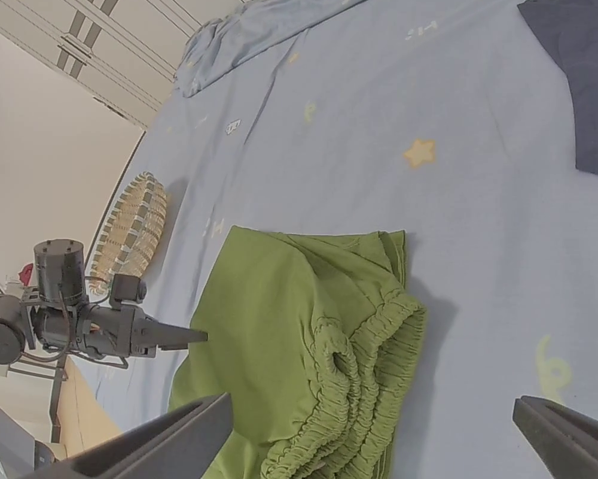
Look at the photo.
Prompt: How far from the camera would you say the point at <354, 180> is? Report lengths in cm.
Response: That's 33.3 centimetres.

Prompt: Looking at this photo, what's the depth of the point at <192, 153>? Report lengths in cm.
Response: It's roughly 72.1 centimetres from the lens.

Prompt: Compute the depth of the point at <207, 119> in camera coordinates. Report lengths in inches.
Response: Roughly 30.1 inches from the viewpoint.

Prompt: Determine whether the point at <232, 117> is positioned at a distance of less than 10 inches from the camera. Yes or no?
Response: no

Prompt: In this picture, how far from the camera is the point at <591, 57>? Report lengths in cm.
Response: I'd estimate 18.6 centimetres.

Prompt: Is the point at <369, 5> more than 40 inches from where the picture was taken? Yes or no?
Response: no

